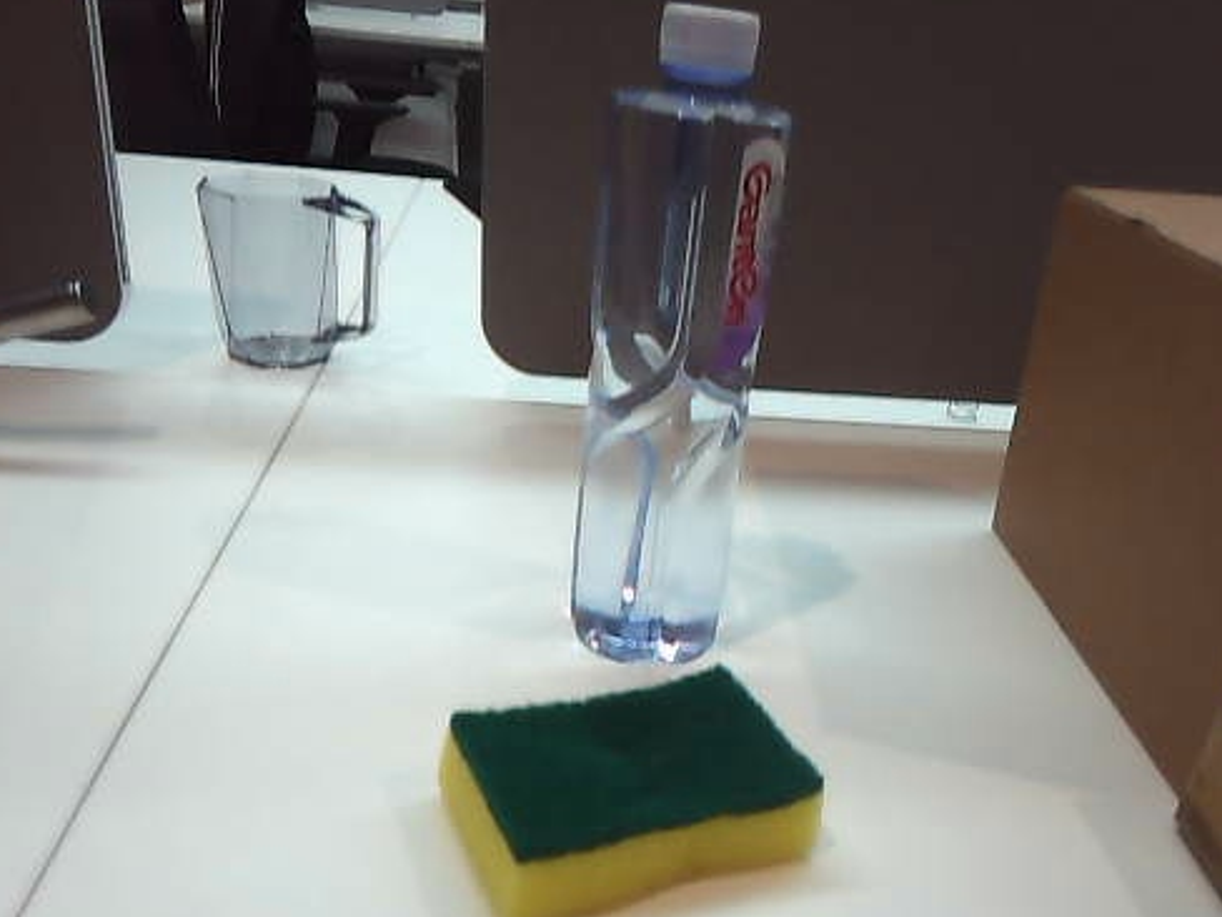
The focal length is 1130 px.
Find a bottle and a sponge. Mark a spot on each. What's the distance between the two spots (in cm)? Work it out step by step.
Bottle: at (692, 189), depth: about 37.4 cm
Sponge: at (597, 803), depth: about 33.9 cm
Offset in the image plane: about 19.7 cm
Depth offset = 37.4 - 33.9 = 3.5 cm
Distance = sqrt(offset in the image plane^2 + depth offset^2) = sqrt(19.7^2 + 3.5^2) = 20.0 cm
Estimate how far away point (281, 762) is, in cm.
38.2
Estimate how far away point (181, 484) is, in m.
0.562
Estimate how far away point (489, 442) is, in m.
0.654
